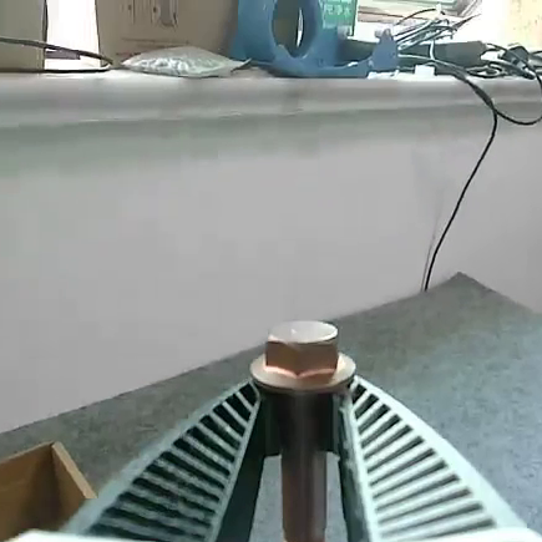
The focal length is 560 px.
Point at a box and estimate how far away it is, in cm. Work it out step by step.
Position in the image: (133, 28)
Opposite edges: (97, 30), (234, 30)
Apparent span = 234 - 97 = 137 px
Real span ≈ 10.8 cm
Depth = focal length * real span / apparent span = 560 * 10.8 / 137 = 44.1 cm
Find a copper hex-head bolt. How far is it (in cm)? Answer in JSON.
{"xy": [302, 368], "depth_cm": 11.3}
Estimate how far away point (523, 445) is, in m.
0.453
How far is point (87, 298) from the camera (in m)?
0.425
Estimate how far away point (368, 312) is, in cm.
66.1
